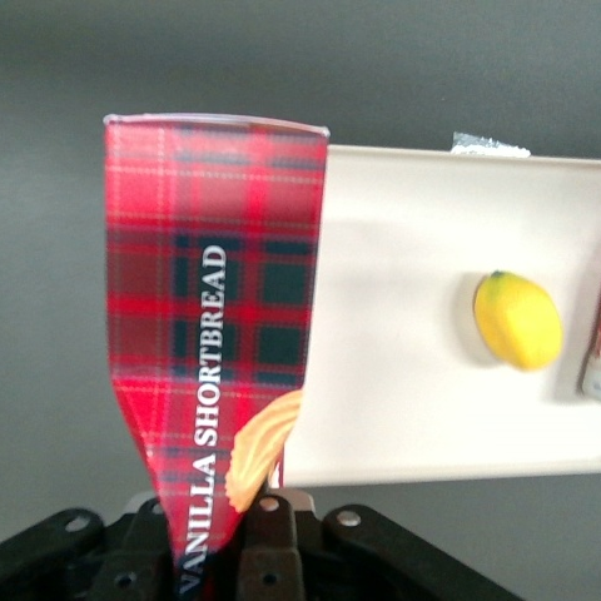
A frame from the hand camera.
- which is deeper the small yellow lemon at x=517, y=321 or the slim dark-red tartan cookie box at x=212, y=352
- the small yellow lemon
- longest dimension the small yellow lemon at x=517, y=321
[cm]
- about 8.0 cm
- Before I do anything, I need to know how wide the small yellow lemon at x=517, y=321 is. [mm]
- about 57 mm
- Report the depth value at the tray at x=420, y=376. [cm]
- about 40.0 cm
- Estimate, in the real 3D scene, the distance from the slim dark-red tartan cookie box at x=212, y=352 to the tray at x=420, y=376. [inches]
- about 13.5 in
